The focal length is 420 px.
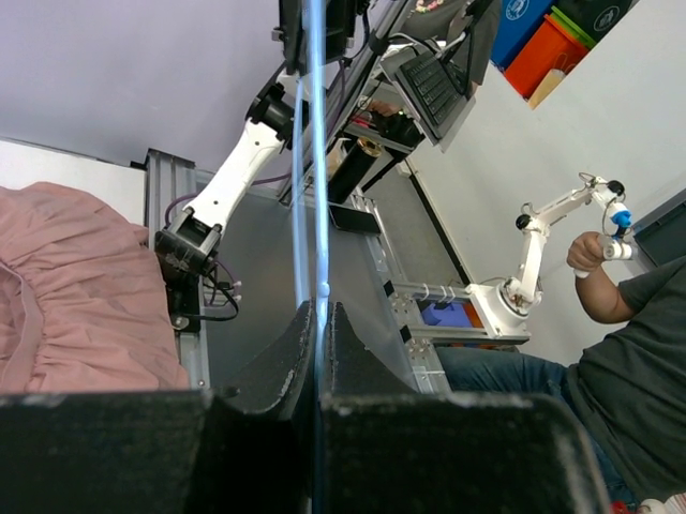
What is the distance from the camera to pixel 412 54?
2.566 feet

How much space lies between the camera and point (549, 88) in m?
2.31

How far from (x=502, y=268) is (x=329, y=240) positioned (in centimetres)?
180.5

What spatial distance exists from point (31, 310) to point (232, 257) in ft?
1.14

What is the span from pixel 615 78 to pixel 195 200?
224.3cm

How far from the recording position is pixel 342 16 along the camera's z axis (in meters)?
0.38

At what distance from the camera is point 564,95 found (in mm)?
2236

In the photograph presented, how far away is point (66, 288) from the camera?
532mm

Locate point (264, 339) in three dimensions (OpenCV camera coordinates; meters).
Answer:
(-0.131, 0.134, 0.722)

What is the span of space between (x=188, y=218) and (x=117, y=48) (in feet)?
1.08

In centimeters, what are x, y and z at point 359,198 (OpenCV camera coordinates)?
(5.1, -17.2, 115.4)

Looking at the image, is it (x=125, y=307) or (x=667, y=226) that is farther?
(x=667, y=226)

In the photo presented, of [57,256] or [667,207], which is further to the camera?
[667,207]

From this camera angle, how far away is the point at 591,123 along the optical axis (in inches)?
82.99

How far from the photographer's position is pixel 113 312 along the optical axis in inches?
21.76

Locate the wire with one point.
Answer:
[317,161]

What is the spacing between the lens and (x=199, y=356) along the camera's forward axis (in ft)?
2.12

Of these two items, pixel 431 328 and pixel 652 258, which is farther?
pixel 652 258
